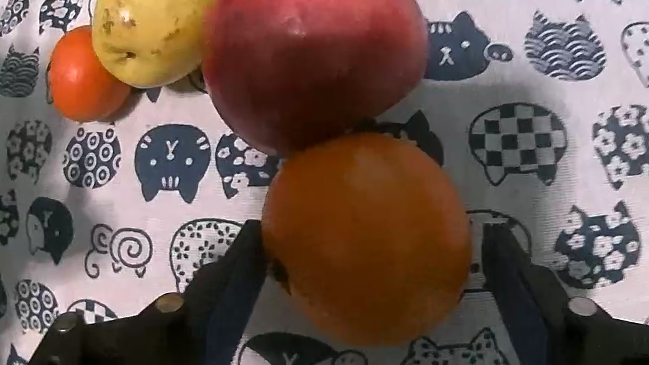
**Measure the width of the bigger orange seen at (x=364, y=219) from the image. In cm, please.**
Around 5.0 cm

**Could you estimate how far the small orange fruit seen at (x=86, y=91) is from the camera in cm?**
Around 13.1 cm

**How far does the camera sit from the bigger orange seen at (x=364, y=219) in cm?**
Around 8.6 cm

